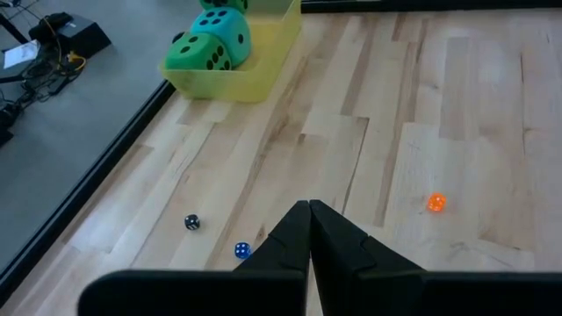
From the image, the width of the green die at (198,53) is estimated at 9.2cm.
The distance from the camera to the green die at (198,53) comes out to 43.7cm.
